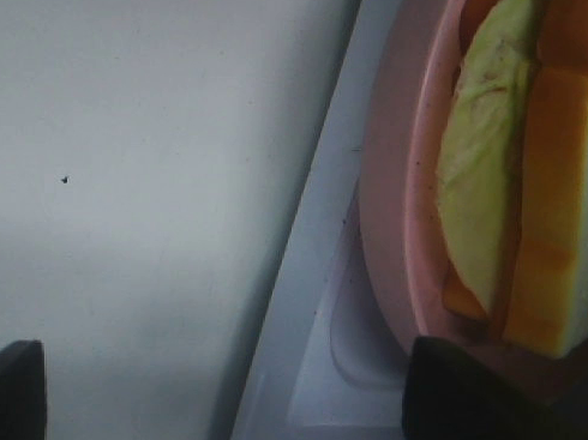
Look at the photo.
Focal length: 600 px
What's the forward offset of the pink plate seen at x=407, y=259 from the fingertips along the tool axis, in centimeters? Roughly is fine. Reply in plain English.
For the fingertips to be even with the pink plate seen at x=407, y=259, the arm must advance 8 cm.

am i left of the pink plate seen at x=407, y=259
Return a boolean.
true

